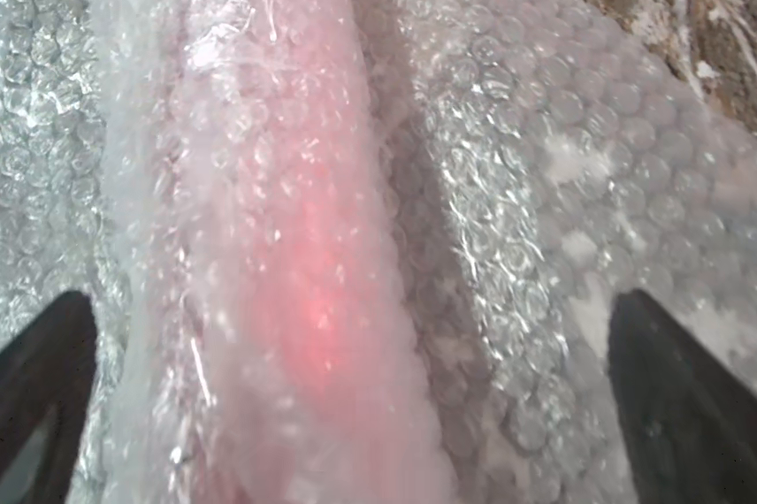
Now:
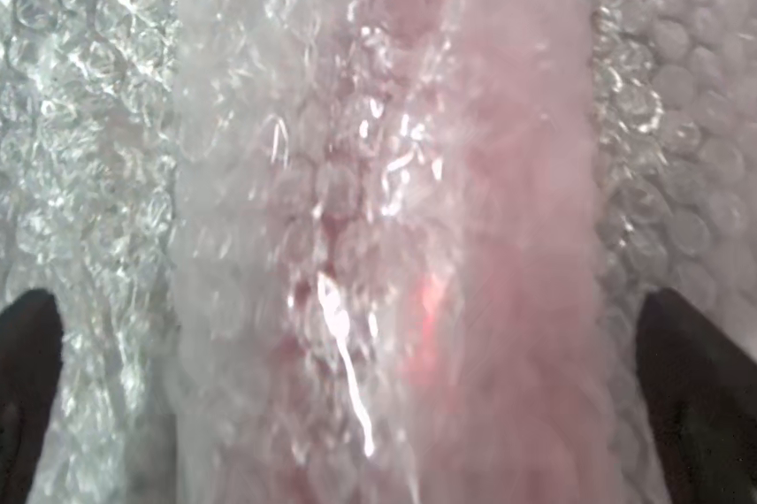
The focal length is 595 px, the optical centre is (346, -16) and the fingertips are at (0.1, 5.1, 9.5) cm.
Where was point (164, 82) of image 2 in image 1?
[104, 92]
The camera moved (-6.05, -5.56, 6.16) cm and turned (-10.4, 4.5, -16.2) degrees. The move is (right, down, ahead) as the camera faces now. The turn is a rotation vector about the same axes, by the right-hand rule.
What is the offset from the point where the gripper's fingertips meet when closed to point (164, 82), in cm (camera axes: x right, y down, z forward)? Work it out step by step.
Same point in image 1: (104, 92)
Lens distortion: small
Corrected for the turn = (104, 92) rotated by (10.4, -4.5, 16.2) degrees = (44, -94)
Parallax in y = -94 - 82 = -176 px
Pixels from centre = -94 - (-16) = -78 px
Depth = (focal length * move down - pixels from centre * move ahead) / parallax = (595 * (-5.56) - (-78) * 6.16) / (-176) = (-3308.2 - (-480.48)) / (-176) = -2827.72 / (-176) = 16.1 cm
Right of the camera: about -4.9 cm
Down from the camera: about 2.5 cm
Offset = (right, down, depth) - fingertips = (-4.9, 2.5, 16.1) - (0.1, 5.1, 9.5) = (-5.0, -2.6, 6.6) cm
Between the fingers? no
